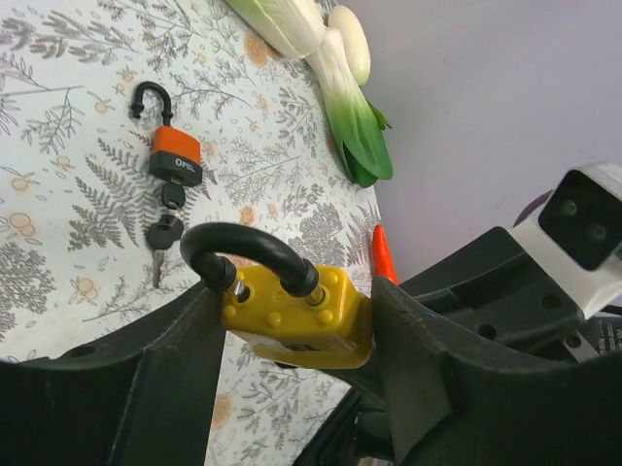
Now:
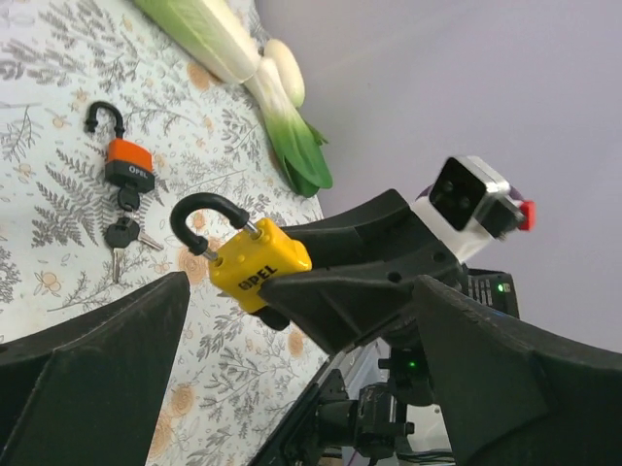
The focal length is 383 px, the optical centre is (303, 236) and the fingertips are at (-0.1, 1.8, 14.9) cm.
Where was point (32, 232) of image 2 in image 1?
[69, 234]
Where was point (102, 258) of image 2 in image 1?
[142, 261]
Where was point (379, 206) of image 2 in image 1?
[481, 253]
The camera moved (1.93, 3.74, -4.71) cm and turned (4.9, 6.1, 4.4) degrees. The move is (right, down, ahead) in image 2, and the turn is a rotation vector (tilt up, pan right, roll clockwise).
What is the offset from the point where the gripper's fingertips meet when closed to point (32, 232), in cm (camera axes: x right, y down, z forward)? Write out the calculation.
Match in image 1: (69, 234)
Lens distortion: small
Without the rotation = (69, 234) rotated by (-4.9, -6.1, -4.4) degrees = (9, 289)
Disparity in y = 289 − 232 = 57 px
Pixels from centre = 289 − 236 = 53 px
Depth = (focal length × move down − pixels from centre × move ahead) / disparity = (383 × 3.74 − 53 × (-4.71)) / 57 = (1432.42 − (-249.63)) / 57 = 1682.05 / 57 = 29.5 cm
Right of the camera ≈ -21.2 cm
Down from the camera ≈ -0.3 cm
Offset = (right, down, depth) − fingertips = (-21.2, -0.3, 29.5) − (-0.1, 1.8, 14.9) = (-21.1, -2.1, 14.6) cm
Would the fingertips close on that exact spot? no
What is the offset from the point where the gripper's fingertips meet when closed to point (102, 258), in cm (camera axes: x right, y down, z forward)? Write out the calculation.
Match in image 1: (142, 261)
Lens distortion: small
Without the rotation = (142, 261) rotated by (-4.9, -6.1, -4.4) degrees = (93, 311)
Disparity in y = 311 − 258 = 53 px
Pixels from centre = 311 − 236 = 75 px
Depth = (focal length × move down − pixels from centre × move ahead) / disparity = (383 × 3.74 − 75 × (-4.71)) / 53 = (1432.42 − (-353.25)) / 53 = 1785.67 / 53 = 33.7 cm
Right of the camera ≈ -17.9 cm
Down from the camera ≈ 2.0 cm
Offset = (right, down, depth) − fingertips = (-17.9, 2.0, 33.7) − (-0.1, 1.8, 14.9) = (-17.8, 0.2, 18.8) cm
Would the fingertips close on that exact spot? no
